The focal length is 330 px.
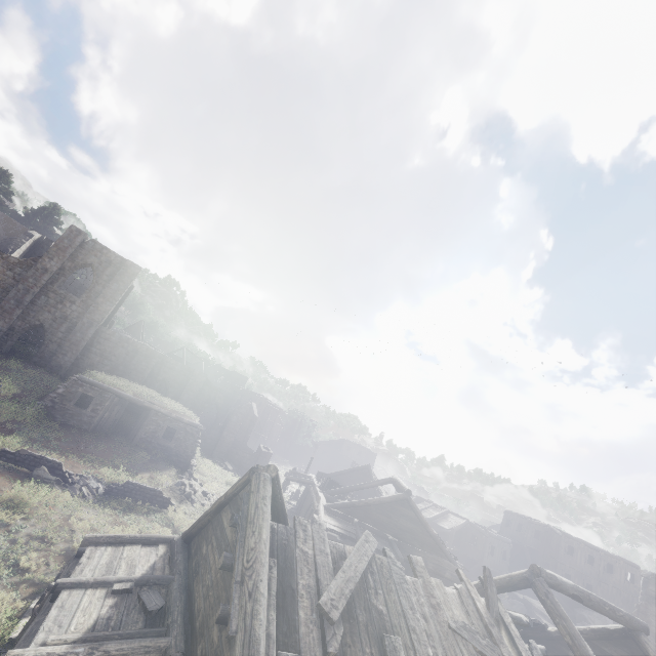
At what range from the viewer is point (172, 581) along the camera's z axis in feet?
25.3

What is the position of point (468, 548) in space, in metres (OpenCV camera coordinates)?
(14.41, 22.58, 33.53)

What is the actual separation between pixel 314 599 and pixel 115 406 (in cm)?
2088

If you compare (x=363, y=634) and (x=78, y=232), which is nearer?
(x=363, y=634)

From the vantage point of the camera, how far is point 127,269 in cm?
2888

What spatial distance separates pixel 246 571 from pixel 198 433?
66.7ft

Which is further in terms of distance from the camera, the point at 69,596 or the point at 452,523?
the point at 452,523

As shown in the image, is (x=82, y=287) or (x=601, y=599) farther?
(x=82, y=287)

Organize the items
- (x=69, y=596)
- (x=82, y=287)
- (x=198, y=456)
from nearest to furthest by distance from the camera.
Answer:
(x=69, y=596)
(x=198, y=456)
(x=82, y=287)

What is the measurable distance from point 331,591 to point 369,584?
46.4 inches

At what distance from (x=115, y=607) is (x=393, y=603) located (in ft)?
18.4

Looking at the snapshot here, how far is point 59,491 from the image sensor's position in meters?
14.5

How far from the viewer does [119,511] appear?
15.3 metres

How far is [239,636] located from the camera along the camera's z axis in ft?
14.6

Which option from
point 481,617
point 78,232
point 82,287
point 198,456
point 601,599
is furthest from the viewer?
point 82,287

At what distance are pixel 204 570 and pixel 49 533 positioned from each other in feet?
30.4

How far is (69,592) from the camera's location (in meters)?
6.83

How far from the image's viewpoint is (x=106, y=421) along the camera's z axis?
20984mm

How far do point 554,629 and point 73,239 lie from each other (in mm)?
37790

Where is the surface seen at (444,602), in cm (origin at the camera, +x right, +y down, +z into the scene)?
(253, 597, 714)

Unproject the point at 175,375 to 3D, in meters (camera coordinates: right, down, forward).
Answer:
(-14.23, 4.45, 30.66)

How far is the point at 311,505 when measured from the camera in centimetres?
2330

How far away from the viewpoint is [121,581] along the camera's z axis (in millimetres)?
7391
